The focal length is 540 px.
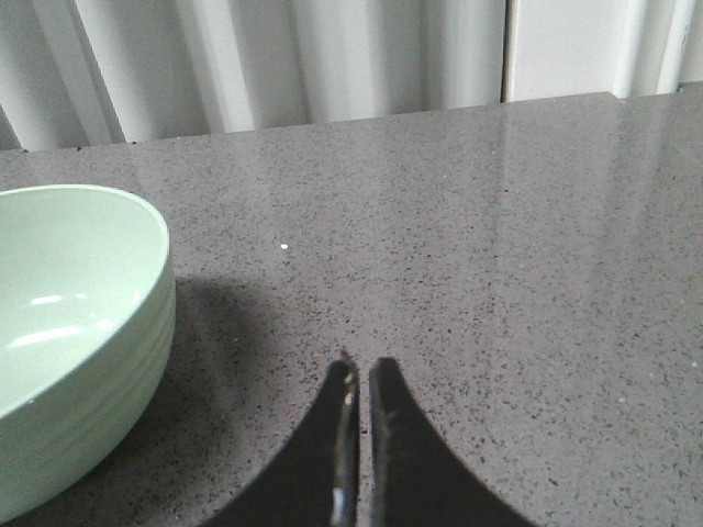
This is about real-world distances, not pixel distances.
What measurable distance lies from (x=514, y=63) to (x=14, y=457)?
0.561m

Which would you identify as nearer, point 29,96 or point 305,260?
point 305,260

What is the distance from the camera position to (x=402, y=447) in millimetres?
79

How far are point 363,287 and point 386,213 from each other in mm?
95

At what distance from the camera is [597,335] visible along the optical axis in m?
0.309

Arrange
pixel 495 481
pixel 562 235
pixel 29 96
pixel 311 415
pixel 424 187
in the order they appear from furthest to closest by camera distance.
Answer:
1. pixel 29 96
2. pixel 424 187
3. pixel 562 235
4. pixel 495 481
5. pixel 311 415

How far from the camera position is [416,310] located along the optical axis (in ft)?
1.117

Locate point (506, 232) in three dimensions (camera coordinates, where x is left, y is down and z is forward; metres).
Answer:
(-0.113, -0.015, 0.401)

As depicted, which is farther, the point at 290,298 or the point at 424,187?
the point at 424,187

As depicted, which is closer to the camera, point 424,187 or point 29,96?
point 424,187

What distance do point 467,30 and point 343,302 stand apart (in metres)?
0.362

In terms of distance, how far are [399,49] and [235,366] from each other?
0.409 m

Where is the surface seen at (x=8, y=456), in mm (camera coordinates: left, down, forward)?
(120, 71, 187)

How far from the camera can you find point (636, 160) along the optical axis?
47.0cm

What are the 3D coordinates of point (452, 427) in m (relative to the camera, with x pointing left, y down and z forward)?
(-0.048, 0.087, 0.267)

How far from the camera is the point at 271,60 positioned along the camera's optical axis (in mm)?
591

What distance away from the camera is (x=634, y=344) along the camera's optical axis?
30.0 cm

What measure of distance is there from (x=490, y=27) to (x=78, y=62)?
0.443m

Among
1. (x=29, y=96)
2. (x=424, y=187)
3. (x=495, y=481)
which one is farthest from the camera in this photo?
(x=29, y=96)

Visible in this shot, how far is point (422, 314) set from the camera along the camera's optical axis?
0.337 meters

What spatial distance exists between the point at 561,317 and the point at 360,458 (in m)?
0.258

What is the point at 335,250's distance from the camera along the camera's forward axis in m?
0.405

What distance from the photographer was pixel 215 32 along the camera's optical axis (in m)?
0.568
